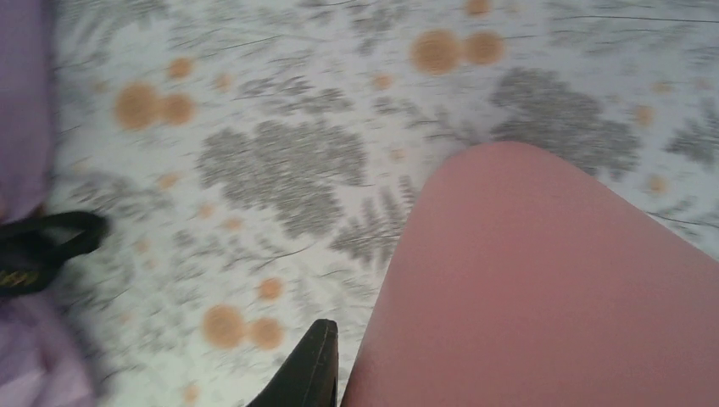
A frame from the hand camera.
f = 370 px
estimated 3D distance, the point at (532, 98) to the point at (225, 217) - 28.6 centimetres
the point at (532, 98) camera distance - 30.6 centimetres
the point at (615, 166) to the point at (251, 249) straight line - 31.6 centimetres
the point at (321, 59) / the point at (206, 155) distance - 13.6 centimetres
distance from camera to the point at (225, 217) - 32.7 centimetres
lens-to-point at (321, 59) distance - 32.4 centimetres
